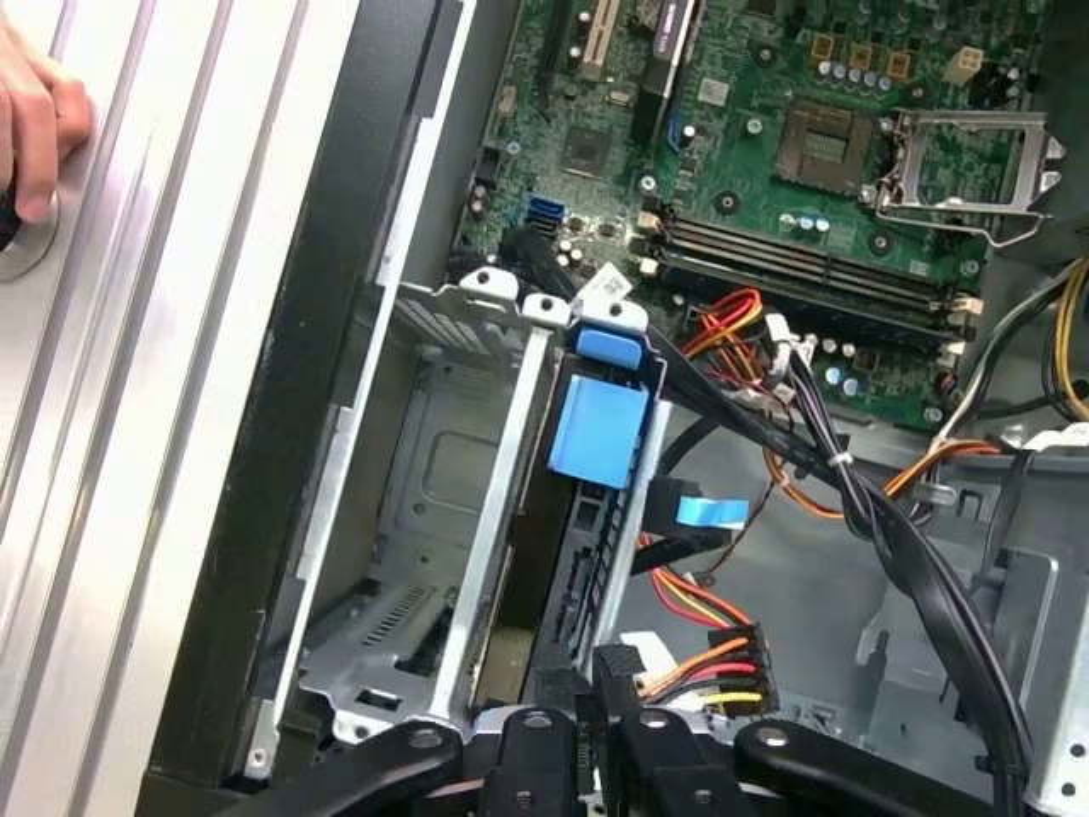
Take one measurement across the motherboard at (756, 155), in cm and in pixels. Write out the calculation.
True span ≈ 24.8 cm
Endpoints: (501, 85), (1031, 231)
Span in the image = √((1031 − 501)² + (231 − 85)²) = 550 px
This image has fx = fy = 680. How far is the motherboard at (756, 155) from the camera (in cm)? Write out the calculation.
Distance = focal length × true span ÷ span in the image = 680 × 24.8 ÷ 550 = 30.7 cm
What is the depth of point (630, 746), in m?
0.10
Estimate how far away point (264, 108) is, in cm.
34.7
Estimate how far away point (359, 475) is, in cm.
26.5
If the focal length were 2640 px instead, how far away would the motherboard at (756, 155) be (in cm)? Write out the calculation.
Distance = focal length × true span ÷ span in the image = 2640 × 24.8 ÷ 550 = 119.0 cm
